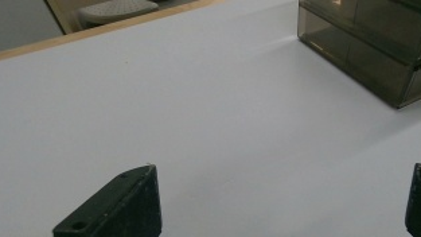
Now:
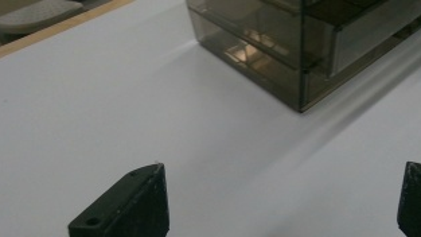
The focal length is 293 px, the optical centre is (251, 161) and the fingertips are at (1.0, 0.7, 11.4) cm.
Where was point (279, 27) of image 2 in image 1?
[399, 25]
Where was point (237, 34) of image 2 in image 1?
[348, 30]
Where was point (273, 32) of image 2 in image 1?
[391, 29]
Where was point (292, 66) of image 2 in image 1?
[404, 62]
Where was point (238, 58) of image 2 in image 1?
[341, 54]
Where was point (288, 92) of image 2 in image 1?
[390, 88]
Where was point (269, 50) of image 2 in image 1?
[381, 46]
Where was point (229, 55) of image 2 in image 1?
[331, 51]
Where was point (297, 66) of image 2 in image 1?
[410, 62]
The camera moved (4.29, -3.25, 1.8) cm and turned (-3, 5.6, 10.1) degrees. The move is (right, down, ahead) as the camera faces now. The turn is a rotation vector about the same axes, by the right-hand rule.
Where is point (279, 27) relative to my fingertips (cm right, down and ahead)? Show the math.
Match in image 1: (399, 25)
Lens distortion: small
Corrected for the turn = (399, 25) rotated by (3, -5.6, -10.1) degrees = (342, -10)
Shift in x = 342 − 279 = 63 px
Pixels from centre = 342 − 251 = 91 px
Depth = (focal length × move right − pixels from centre × move ahead) / shift = (293 × 4.29 − 91 × 1.8) / 63 = (1256.97 − 163.8) / 63 = 1093.17 / 63 = 17.4 cm
Right of the camera = (x − centre x) × depth / focal length = (279 − 251) × 17.4 / 293 = 1.7 cm
Down from the camera = (y − centre y) × depth / focal length = (27 − 161) × 17.4 / 293 = -8.0 cm
From the fingertips = (right, down, depth) − fingertips = (1.7, -8.0, 17.4) − (1.0, 0.7, 11.4) = (0.7, -8.7, 6.0) cm
If I closed now, would that point be between the fingertips? no
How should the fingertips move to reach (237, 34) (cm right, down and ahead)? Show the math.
Match in image 1: (348, 30)
Lens distortion: small
Corrected for the turn = (348, 30) rotated by (3, -5.6, -10.1) degrees = (294, 2)
Shift in x = 294 − 237 = 57 px
Pixels from centre = 294 − 251 = 43 px
Depth = (focal length × move right − pixels from centre × move ahead) / shift = (293 × 4.29 − 43 × 1.8) / 57 = (1256.97 − 77.4) / 57 = 1179.57 / 57 = 20.7 cm
Right of the camera = (x − centre x) × depth / focal length = (237 − 251) × 20.7 / 293 = -1.0 cm
Down from the camera = (y − centre y) × depth / focal length = (34 − 161) × 20.7 / 293 = -9.0 cm
From the fingertips = (right, down, depth) − fingertips = (-1.0, -9.0, 20.7) − (1.0, 0.7, 11.4) = (-2.0, -9.7, 9.3) cm
If I closed now, would that point be between the fingertips? no
